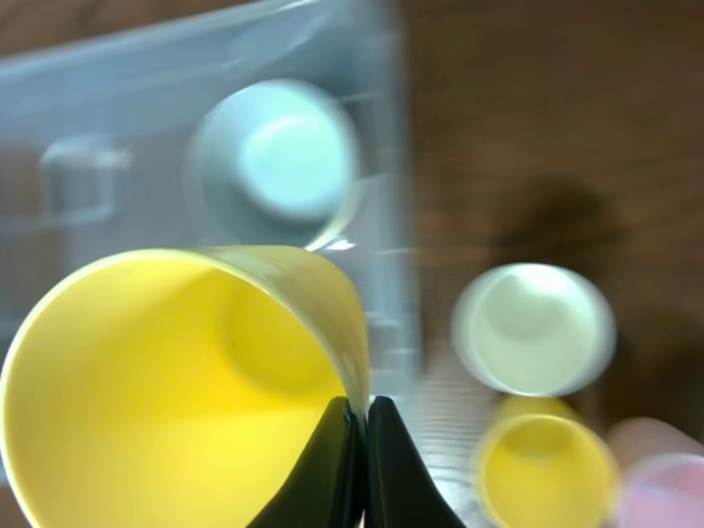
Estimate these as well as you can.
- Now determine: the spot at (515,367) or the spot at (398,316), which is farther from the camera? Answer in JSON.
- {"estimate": "spot at (398,316)"}
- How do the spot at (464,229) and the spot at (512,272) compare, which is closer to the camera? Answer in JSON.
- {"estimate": "spot at (512,272)"}
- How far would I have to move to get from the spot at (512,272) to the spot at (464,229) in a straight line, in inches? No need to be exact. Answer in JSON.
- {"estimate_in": 4}
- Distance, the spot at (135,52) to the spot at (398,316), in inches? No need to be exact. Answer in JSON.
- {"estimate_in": 10}
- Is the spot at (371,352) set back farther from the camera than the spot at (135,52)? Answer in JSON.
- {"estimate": true}
